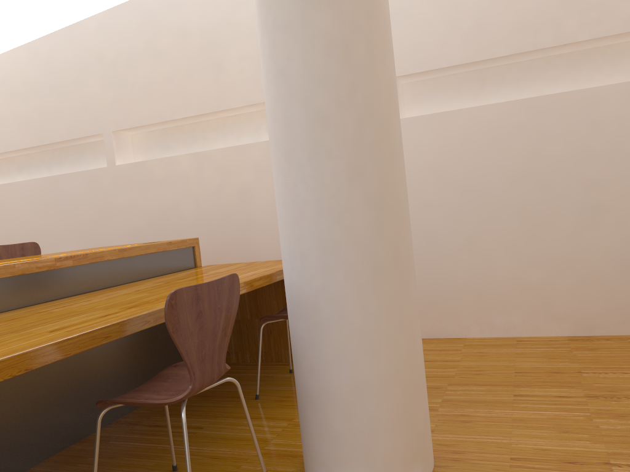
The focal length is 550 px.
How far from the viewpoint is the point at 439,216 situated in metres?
3.34

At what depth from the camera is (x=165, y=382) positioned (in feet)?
5.68

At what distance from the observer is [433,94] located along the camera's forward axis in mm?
3511

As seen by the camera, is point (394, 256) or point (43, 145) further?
point (43, 145)

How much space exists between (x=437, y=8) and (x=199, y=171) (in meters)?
1.93

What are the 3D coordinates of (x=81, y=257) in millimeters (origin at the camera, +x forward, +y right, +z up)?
(2457, -1051, -96)

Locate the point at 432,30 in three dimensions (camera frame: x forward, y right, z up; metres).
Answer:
(3.27, 0.70, 1.23)

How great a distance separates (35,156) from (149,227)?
1485 mm

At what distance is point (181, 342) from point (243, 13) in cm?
288

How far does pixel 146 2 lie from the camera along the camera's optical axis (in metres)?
3.98

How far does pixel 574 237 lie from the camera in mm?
3080

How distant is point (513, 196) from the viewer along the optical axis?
318 cm

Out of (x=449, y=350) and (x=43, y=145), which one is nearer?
(x=449, y=350)

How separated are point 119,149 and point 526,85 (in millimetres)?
2963

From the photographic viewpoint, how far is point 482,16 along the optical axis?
317 centimetres

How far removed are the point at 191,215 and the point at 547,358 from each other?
8.31 feet

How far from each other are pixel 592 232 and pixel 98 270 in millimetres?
2614

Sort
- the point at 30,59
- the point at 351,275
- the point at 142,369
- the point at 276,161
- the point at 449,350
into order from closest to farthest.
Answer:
the point at 351,275 < the point at 276,161 < the point at 142,369 < the point at 449,350 < the point at 30,59

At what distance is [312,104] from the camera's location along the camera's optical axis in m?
1.57

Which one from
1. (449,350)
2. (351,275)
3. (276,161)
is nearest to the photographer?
(351,275)

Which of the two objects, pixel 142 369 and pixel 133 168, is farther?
pixel 133 168

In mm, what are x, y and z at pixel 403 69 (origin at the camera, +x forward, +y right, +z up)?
(3352, 542, 1026)

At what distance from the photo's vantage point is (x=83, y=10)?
4.33m
